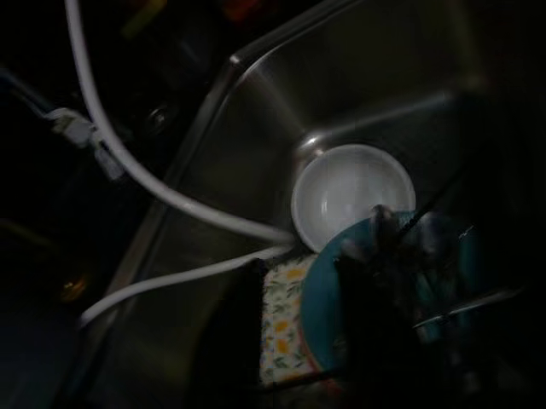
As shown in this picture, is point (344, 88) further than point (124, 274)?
Yes

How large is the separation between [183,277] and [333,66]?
34.2 cm

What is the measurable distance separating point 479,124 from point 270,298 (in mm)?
332

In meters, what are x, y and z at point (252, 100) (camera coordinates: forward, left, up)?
(0.491, 0.034, 0.149)

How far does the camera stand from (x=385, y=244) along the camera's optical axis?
369 mm

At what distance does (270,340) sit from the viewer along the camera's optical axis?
0.393m

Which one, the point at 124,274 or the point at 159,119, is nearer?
the point at 124,274

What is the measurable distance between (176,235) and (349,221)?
0.211 meters

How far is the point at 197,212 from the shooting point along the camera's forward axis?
10.10 inches

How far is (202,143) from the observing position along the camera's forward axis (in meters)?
0.428

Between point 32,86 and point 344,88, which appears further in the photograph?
point 344,88

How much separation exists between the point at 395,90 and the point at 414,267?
0.910 feet

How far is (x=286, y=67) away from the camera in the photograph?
1.600 feet

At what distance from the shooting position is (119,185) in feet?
1.357

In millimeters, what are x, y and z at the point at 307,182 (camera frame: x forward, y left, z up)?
(452, -42, 28)

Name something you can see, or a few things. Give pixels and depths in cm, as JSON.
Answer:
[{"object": "teal plate", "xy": [322, 294], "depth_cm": 38.8}, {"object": "white bowl", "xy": [352, 192], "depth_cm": 44.5}, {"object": "patterned plate", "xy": [285, 315], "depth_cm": 40.3}]

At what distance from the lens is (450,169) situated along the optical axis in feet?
1.355

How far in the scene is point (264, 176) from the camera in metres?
0.507
